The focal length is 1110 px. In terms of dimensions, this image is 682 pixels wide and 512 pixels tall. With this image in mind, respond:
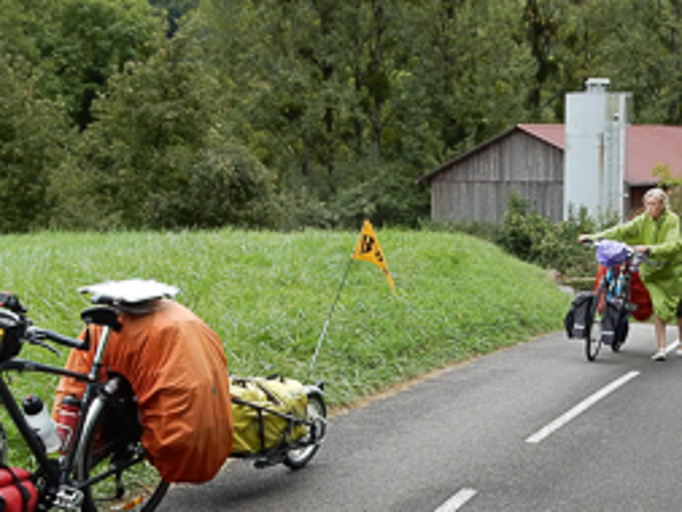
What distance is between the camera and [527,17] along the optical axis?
56.9 m

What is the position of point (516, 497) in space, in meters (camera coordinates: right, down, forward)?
(1.07, 1.47, 6.62)

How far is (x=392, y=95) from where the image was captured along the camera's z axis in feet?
170

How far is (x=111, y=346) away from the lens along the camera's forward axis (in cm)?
596

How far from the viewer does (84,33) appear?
55522 mm

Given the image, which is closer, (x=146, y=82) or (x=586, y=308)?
(x=586, y=308)

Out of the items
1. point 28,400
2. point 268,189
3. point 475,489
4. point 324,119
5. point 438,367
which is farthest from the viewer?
point 324,119

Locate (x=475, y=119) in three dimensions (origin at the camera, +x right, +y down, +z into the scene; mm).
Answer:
(6616, -6595, 53991)

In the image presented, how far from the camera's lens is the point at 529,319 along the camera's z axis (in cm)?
1596

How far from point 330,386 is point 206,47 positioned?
4175cm

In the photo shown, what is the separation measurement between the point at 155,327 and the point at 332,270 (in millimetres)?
9786

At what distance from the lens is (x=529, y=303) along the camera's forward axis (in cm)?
1713

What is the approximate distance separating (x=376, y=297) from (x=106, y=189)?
82.4 ft

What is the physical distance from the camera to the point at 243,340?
1092cm

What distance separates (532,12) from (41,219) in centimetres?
2997

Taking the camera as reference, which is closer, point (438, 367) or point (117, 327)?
point (117, 327)

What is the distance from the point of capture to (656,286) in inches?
490

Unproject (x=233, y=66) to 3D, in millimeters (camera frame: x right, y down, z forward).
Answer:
(-4603, -8287, 50073)

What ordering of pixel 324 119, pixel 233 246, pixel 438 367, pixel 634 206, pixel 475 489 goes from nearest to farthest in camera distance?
pixel 475 489, pixel 438 367, pixel 233 246, pixel 634 206, pixel 324 119

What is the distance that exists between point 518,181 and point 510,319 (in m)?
31.4

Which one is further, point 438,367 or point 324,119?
point 324,119

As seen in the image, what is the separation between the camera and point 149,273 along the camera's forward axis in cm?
1368

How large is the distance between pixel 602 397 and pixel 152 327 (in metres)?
5.24
